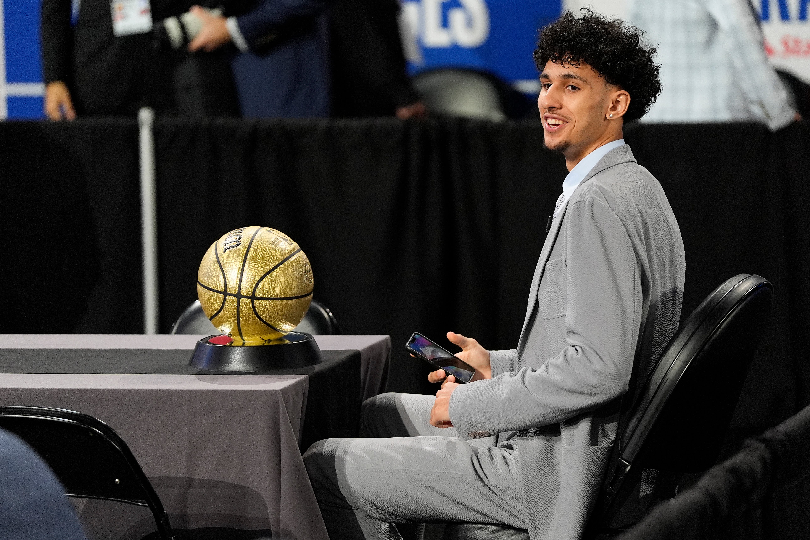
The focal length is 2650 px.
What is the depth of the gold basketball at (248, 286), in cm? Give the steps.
Opposite edges: (255, 226), (255, 345)
Actual size ≈ 23.3 cm
Apparent size = 345 - 226 = 119 px
Distance from the camera = focal length × actual size / apparent size = 2650 × 23.3 / 119 = 518.9 cm
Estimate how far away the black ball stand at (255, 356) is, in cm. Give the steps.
Opposite edges: (191, 357), (321, 351)
Actual size ≈ 25.7 cm
Apparent size = √((321 - 191)² + (357 - 351)²) = 130 px
Distance from the camera = focal length × actual size / apparent size = 2650 × 25.7 / 130 = 523.9 cm
